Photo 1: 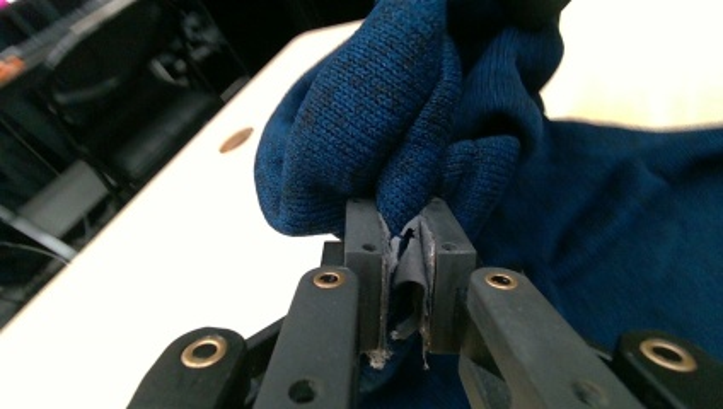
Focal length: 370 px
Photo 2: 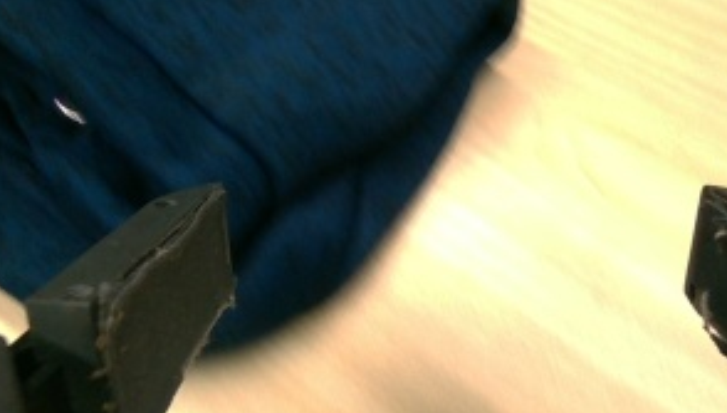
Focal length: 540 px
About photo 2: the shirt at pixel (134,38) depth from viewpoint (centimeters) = 16
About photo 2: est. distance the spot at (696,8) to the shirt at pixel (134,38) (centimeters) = 22
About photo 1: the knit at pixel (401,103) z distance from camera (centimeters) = 9
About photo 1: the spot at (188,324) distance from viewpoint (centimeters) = 25
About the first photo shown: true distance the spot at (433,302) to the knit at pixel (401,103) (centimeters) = 5
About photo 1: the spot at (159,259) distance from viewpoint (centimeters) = 32
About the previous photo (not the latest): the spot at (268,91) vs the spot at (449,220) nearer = spot at (449,220)
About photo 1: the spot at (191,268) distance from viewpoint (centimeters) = 29
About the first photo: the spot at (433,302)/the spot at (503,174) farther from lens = spot at (503,174)
